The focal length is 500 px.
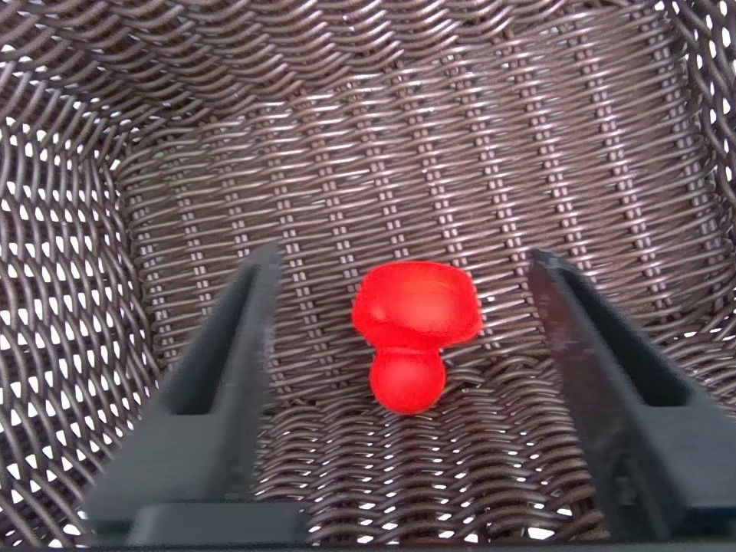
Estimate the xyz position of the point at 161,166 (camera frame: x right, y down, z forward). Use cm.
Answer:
(-8.9, -4.7, 21.2)

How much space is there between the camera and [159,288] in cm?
21.0

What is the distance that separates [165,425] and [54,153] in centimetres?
15.6

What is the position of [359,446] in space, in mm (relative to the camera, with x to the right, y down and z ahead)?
(-3, 59, 169)

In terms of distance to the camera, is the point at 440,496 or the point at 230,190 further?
the point at 230,190

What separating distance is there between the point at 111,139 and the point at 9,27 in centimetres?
6.2

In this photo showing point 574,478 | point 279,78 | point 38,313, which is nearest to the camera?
point 574,478

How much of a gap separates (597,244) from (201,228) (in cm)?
16.0

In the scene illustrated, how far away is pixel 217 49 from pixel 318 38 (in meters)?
0.036

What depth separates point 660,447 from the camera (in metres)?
0.074

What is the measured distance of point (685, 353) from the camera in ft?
0.561

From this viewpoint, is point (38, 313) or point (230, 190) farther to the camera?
point (230, 190)

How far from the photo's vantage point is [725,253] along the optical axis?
7.17 inches

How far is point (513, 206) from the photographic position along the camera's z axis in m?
0.194

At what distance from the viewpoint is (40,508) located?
0.490 feet

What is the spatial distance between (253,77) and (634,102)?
0.147 meters

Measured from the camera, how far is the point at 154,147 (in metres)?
0.211

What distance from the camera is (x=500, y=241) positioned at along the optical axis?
0.637ft

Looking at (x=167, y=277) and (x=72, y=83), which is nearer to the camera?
(x=72, y=83)

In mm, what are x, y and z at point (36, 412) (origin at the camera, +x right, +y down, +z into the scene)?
(-109, 45, 161)

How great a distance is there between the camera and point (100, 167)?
0.207 meters

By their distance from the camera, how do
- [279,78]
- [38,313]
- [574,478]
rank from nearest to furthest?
[574,478]
[38,313]
[279,78]

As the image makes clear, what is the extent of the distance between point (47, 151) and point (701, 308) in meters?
0.252
